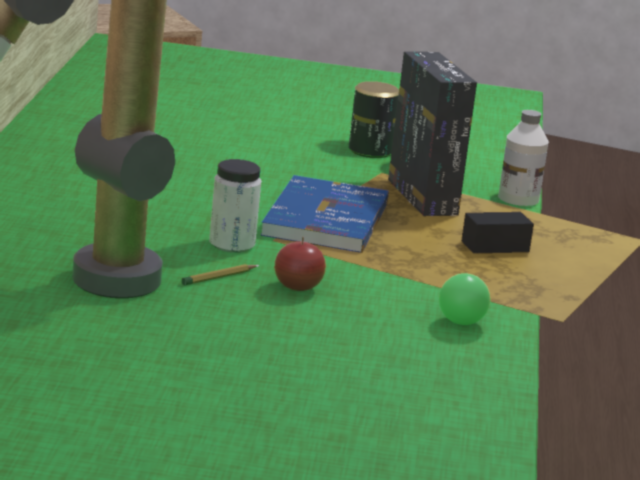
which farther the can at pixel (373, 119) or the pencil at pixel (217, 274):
The can.
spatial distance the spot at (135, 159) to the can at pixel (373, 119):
0.74m.
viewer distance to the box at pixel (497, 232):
2.60m.
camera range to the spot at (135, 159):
2.26m.
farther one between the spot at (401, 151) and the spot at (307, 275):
The spot at (401, 151).
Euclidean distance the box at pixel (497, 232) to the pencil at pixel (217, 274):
0.43m.
